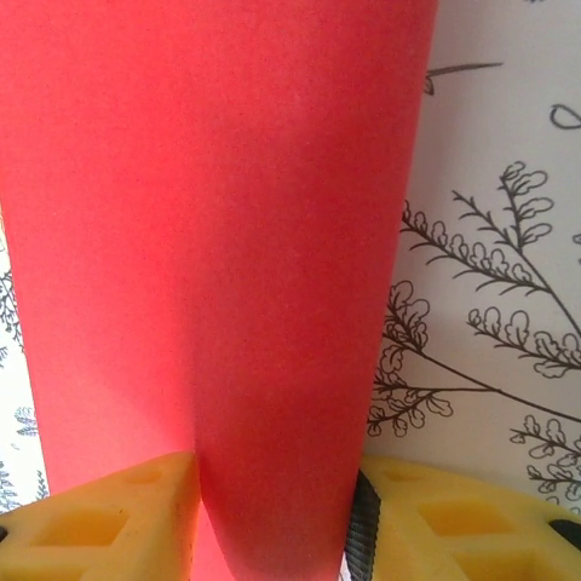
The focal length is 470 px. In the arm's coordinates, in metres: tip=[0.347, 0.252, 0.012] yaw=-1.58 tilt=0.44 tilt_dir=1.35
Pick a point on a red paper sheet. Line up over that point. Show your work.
Red paper sheet: pixel (202, 157)
Spot straight below the gripper: (275, 470)
Offset right in the image: about -0.011 m
Offset up in the image: about 0.060 m
Image right, in the arm's axes = (cos(yaw), sin(yaw)) = (cos(-1.58), sin(-1.58)) = (-0.009, -1.000)
Image up, in the arm's axes = (-sin(yaw), cos(yaw)) = (1.000, -0.009)
Move = offset right * image right + offset up * image up = -0.011 * (-0.009, -1.000) + 0.060 * (1.000, -0.009) = (0.060, 0.010) m
Goal = tip + move = (0.347, 0.252) + (0.060, 0.010) = (0.407, 0.262) m
Length of the move = sqrt(0.060^2 + 0.010^2) = 0.061 m
Already lined up (within 0.02 m)? 0.061 >= 0.02, so no
